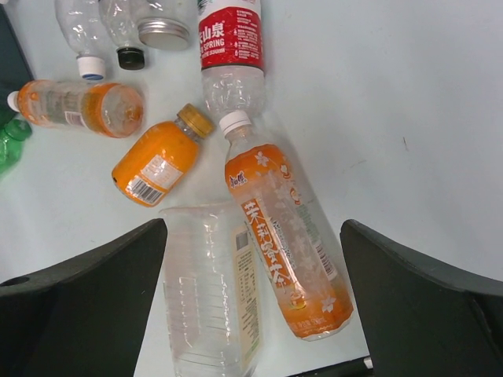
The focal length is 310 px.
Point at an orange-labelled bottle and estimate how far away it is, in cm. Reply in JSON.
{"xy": [105, 109], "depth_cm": 34.1}
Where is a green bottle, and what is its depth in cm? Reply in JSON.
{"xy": [14, 133], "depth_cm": 47.0}
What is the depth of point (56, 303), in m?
0.069
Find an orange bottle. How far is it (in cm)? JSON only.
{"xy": [165, 153], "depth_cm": 31.4}
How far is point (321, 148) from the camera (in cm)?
30.6
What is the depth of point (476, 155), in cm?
25.4
